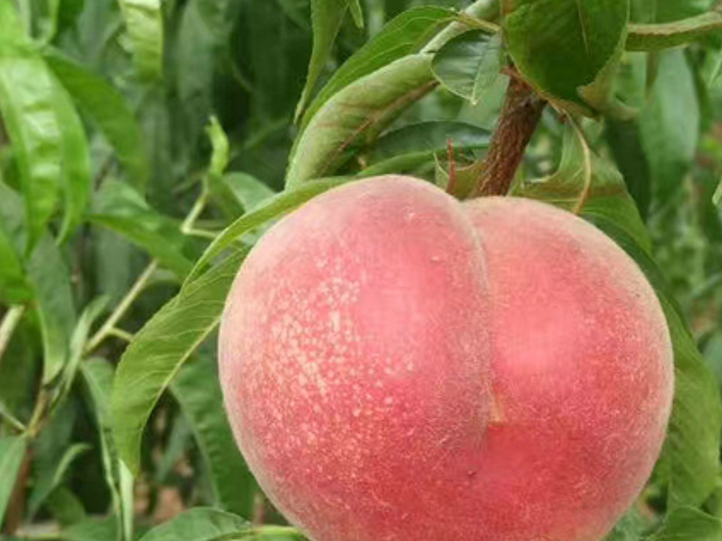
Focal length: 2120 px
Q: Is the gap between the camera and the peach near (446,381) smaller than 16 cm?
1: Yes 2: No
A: 2
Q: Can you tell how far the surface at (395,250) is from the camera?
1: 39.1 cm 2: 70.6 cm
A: 1
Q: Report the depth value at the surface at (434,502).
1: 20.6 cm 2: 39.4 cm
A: 2
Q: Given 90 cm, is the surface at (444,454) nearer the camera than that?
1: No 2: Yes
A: 2
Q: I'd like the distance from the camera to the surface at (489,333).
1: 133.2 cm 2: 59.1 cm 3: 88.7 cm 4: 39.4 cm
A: 4
